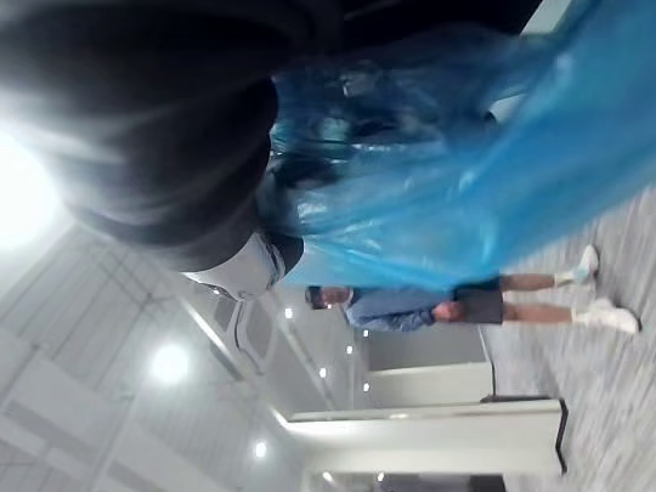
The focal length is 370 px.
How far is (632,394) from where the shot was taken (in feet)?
5.786

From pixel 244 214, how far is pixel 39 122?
0.170 ft

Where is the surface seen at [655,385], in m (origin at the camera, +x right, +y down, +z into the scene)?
(1.366, 0.584, 1.563)

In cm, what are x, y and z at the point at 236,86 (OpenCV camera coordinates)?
(-1.8, -3.1, 7.1)

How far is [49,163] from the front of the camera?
0.076 metres

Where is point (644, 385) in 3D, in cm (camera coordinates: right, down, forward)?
(139.0, 61.5, 164.7)

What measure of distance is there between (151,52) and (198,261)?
0.245 feet

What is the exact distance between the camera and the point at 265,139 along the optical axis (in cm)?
9.1

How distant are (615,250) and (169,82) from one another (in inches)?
84.83

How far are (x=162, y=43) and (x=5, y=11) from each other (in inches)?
0.93

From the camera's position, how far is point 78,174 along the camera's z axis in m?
0.078

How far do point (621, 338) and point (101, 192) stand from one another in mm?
2297

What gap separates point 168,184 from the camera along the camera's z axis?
0.076m

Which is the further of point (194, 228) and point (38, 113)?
point (194, 228)

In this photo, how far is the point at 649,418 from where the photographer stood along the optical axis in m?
1.643

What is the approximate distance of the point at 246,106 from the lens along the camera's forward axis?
7.9cm

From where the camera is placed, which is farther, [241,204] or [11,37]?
[241,204]

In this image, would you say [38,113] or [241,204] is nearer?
[38,113]

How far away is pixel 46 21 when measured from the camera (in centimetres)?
5.3

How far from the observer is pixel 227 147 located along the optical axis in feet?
0.258
